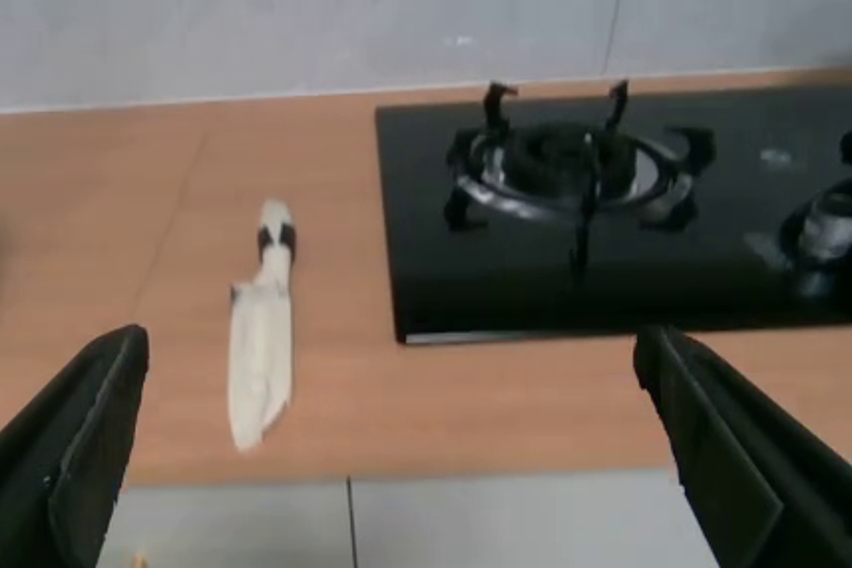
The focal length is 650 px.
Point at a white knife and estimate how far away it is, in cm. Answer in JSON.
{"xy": [259, 379], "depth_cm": 40.1}
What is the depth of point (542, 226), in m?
0.53
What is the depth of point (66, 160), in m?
0.67
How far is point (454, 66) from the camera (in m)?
0.84
